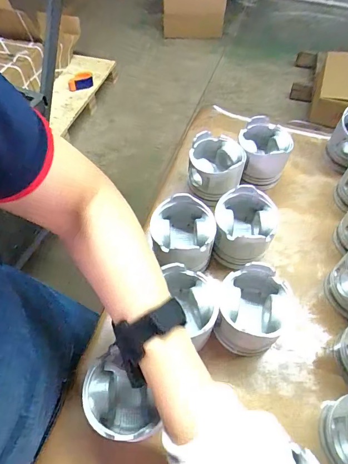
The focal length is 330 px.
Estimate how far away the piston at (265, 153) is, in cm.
56.9
